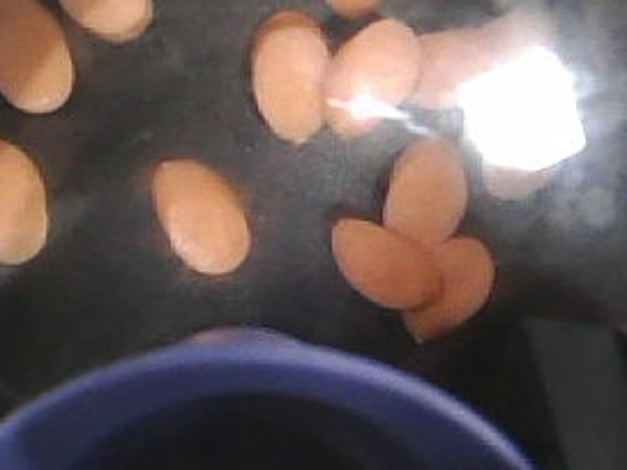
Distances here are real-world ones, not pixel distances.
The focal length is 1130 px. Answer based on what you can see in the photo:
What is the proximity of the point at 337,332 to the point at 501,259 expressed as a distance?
37 mm

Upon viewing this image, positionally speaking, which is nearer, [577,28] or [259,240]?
[577,28]

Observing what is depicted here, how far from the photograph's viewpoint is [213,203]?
23.9 centimetres

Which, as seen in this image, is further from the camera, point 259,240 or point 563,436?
point 259,240

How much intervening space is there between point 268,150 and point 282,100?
1.2 cm

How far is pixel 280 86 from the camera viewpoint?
225mm

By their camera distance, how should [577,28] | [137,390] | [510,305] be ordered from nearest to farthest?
1. [137,390]
2. [577,28]
3. [510,305]

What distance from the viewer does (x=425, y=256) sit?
0.773 ft

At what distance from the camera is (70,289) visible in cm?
23.8

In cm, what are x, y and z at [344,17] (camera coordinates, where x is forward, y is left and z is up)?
(22.4, -0.6, 4.3)

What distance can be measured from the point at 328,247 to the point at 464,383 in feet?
0.128

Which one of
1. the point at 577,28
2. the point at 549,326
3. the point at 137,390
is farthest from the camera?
the point at 577,28

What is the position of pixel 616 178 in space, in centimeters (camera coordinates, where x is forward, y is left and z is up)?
(22.4, -5.8, 1.1)

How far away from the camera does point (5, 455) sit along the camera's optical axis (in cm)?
8.7

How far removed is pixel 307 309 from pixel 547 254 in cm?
5.0

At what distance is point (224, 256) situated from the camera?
0.778ft

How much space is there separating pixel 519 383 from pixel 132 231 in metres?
0.147

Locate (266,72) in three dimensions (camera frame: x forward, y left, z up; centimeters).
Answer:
(22.5, 0.9, 3.3)

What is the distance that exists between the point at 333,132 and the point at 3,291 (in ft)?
0.254

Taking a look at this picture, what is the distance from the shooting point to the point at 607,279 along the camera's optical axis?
9.03 inches

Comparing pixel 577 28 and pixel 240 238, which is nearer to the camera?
pixel 577 28

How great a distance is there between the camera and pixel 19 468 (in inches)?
3.47

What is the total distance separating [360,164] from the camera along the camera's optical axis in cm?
23.2
